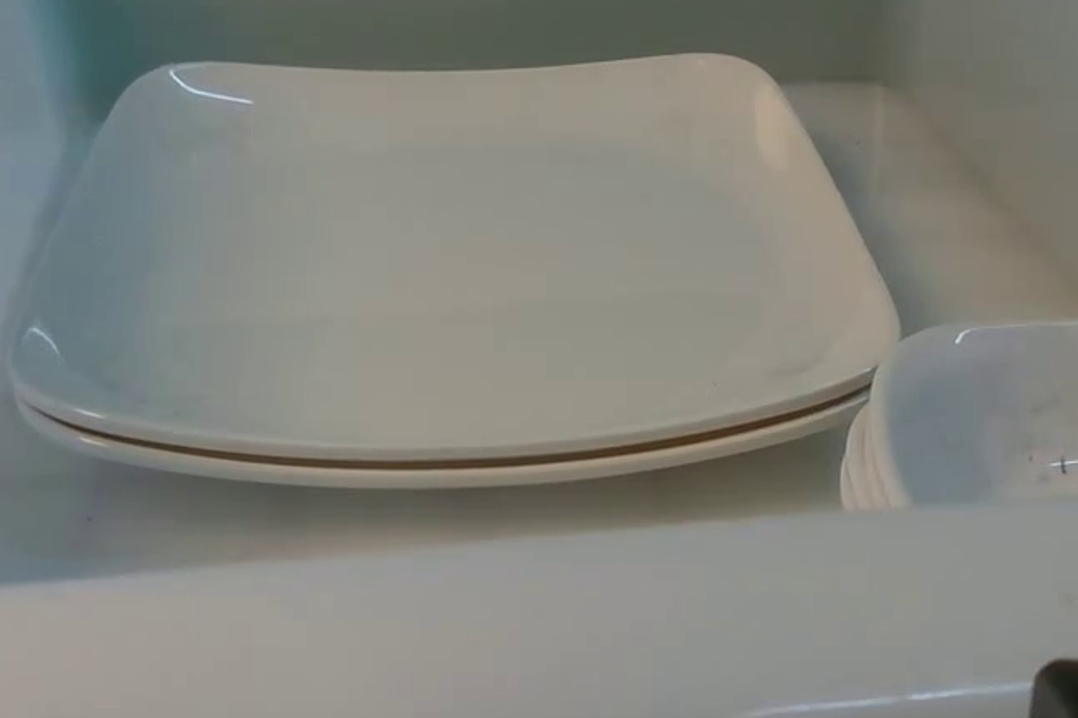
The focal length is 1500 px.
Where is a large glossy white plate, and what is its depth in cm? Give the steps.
Pixel: (392, 264)
Edge pixels: (37, 268), (866, 253)
Apparent size = sqrt((866 - 37)^2 + (268 - 253)^2) = 829 px
Real size: about 24.6 cm
Distance from the camera = focal length * real size / apparent size = 1500 * 24.6 / 829 = 44.5 cm
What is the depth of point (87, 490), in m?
0.382
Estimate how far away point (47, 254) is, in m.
0.449
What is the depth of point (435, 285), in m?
0.463
